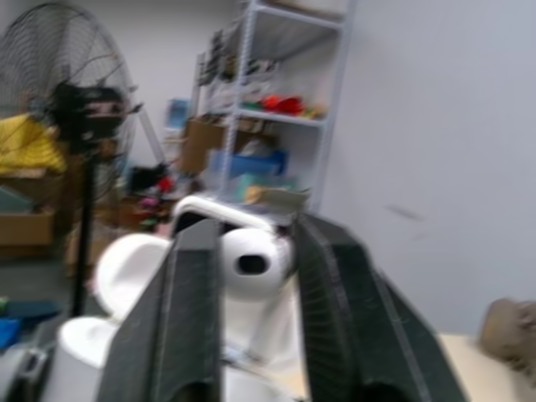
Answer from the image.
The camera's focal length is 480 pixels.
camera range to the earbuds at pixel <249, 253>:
10.0 centimeters
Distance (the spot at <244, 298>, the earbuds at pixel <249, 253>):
1.0 centimeters
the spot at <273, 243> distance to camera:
10.2 centimeters
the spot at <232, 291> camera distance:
10.2 centimeters
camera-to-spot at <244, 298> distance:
10.3 centimeters
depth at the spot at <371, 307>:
6.8 centimeters
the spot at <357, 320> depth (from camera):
6.6 centimeters
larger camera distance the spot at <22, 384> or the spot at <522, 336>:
The spot at <522, 336>
